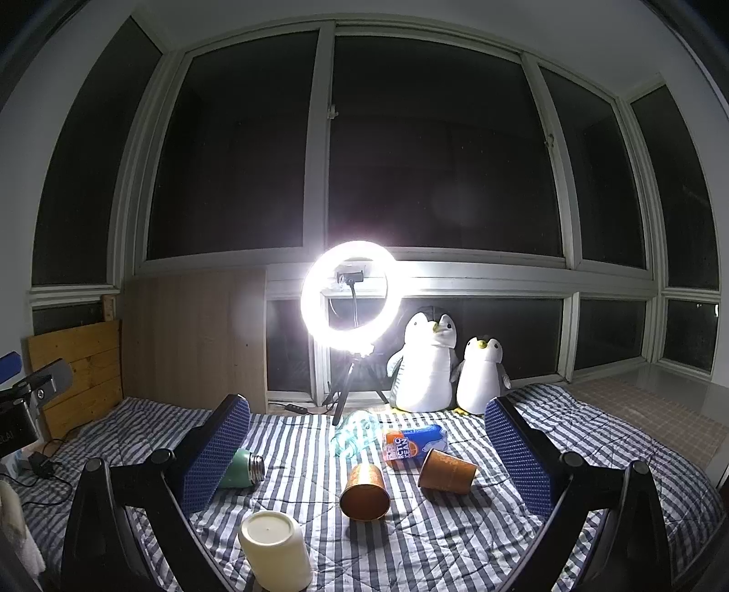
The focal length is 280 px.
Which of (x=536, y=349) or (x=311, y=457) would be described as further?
(x=536, y=349)

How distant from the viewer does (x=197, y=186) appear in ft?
2.43

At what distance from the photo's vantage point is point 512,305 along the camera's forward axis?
85.9 centimetres

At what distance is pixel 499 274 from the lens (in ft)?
2.58

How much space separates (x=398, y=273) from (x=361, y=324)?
163 mm

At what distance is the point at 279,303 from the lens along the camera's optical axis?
2.693 feet

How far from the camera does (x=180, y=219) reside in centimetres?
74.7

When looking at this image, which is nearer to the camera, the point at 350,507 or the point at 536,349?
the point at 350,507

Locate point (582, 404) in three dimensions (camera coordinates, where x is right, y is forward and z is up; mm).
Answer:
(579, 557, -237)

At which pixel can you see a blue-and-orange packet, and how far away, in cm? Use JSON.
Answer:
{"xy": [413, 441], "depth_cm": 49.0}

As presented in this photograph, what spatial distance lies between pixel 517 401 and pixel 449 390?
0.20 m

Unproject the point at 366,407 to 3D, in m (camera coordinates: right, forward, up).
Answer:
(0.003, 0.778, -0.265)

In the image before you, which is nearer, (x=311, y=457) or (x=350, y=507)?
(x=350, y=507)

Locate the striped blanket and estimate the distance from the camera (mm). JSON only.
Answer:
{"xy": [410, 547], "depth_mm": 280}

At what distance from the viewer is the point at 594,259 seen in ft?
2.73

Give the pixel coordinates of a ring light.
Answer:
(349, 291)

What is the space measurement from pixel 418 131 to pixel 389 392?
85.0 cm

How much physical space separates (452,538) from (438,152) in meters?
0.99

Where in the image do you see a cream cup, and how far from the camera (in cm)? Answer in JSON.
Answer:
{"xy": [274, 549], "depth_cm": 19.9}

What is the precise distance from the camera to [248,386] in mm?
694

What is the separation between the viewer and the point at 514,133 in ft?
2.62
